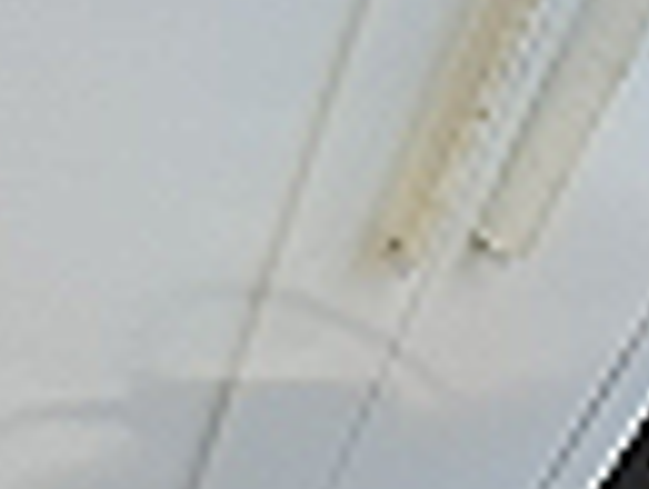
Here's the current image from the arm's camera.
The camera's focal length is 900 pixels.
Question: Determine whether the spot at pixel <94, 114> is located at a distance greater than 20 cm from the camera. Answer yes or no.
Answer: Yes

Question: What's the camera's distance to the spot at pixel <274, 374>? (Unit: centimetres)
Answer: 50.1 cm

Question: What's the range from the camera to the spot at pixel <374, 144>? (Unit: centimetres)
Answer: 43.9 cm

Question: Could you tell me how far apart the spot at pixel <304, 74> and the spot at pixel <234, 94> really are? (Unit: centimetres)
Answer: 3.3 cm

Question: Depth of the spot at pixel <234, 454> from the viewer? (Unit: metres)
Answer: 0.522 m

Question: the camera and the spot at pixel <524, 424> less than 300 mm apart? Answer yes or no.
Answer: No

